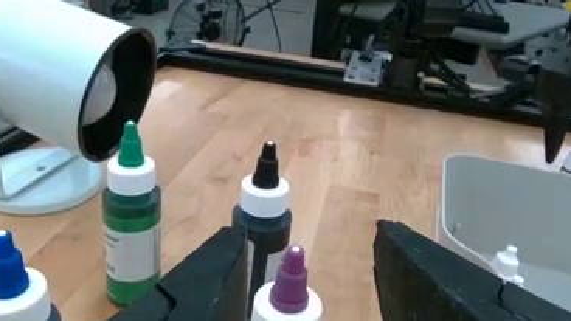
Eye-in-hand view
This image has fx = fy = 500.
What planar nudge makes the fingers point straight at the black-labelled bottle at (16, 314)? I need it in meters.
left by 0.10 meters, then down by 0.06 meters

